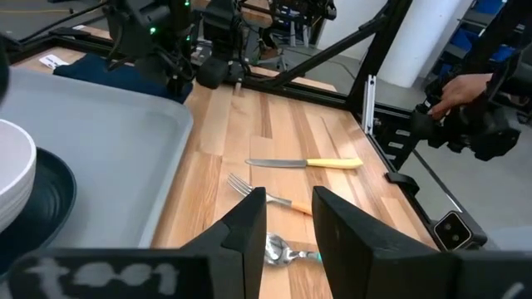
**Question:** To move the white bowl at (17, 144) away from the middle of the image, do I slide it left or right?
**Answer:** Left.

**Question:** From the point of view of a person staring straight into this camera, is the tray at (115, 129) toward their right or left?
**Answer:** Right.

